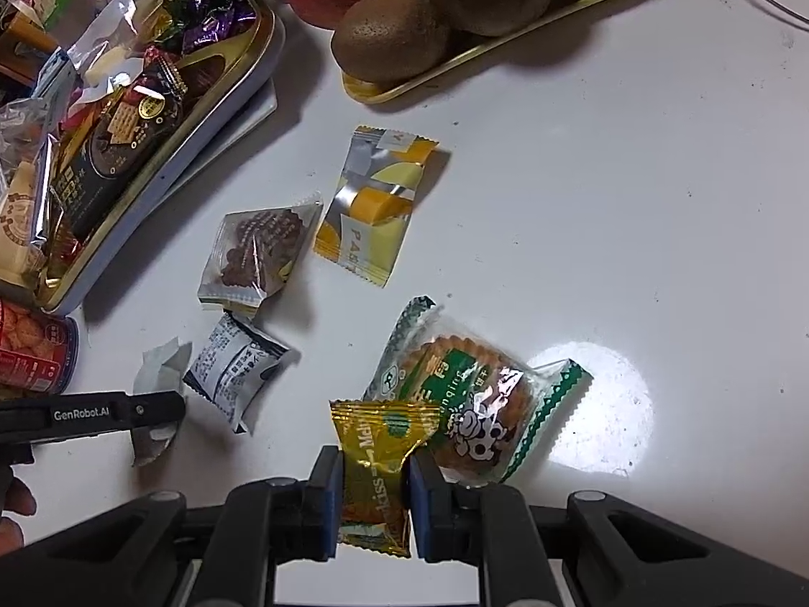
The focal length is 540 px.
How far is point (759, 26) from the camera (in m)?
0.173
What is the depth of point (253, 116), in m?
0.318
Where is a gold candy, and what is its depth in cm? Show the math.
Location: (377, 468)
Endpoints: (386, 400), (386, 554)
Size in pixels = 554 - 400 = 154 px
Physical size ≈ 4.4 cm
Depth = focal length · physical size / size in pixels = 540 · 4.4 / 154 = 15.4 cm
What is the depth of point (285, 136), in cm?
32.9
